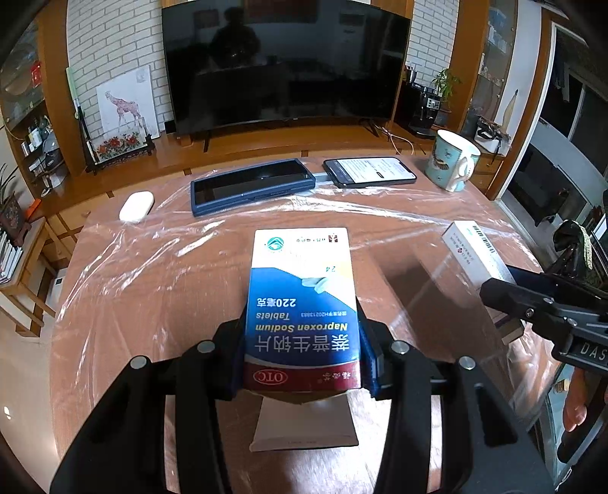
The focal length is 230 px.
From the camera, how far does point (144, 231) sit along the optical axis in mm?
241

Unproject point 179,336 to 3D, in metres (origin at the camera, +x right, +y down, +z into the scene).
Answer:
(-0.105, 0.075, 0.171)

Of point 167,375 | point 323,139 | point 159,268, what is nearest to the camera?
point 167,375

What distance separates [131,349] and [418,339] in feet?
0.850

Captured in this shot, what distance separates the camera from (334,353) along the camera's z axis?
0.266 ft

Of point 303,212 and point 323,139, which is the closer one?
point 303,212

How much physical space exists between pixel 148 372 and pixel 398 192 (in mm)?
341

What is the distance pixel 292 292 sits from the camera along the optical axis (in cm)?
9.5

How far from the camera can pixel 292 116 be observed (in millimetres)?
1091

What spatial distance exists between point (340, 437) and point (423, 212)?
0.975 feet

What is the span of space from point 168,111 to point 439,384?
1667 millimetres

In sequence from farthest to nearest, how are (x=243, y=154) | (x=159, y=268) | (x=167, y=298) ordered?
(x=243, y=154) → (x=159, y=268) → (x=167, y=298)

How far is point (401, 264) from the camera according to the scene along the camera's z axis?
23.1cm

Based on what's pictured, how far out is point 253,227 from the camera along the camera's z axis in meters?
0.253

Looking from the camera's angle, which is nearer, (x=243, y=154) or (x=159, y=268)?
(x=159, y=268)

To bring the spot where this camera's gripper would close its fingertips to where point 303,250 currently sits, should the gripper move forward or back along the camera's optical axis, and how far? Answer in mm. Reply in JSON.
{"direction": "back", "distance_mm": 25}

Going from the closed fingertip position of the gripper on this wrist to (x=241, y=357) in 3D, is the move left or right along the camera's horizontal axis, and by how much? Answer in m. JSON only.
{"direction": "left", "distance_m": 0.022}

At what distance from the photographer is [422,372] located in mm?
61

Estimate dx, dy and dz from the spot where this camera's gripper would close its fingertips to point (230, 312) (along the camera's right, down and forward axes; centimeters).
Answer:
(-6.1, 2.0, 5.9)

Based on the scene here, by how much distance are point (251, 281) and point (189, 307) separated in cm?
12.7

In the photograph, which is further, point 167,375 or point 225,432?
point 225,432

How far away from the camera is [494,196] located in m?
1.800

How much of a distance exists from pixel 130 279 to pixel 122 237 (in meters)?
0.073

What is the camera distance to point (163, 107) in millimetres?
1086

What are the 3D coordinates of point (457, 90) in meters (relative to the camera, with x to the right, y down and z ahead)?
(1.312, -1.335, 1.297)

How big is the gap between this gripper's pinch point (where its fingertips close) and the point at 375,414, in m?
0.108

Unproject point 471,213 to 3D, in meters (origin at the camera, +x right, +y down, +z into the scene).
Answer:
(0.272, -0.056, 0.301)
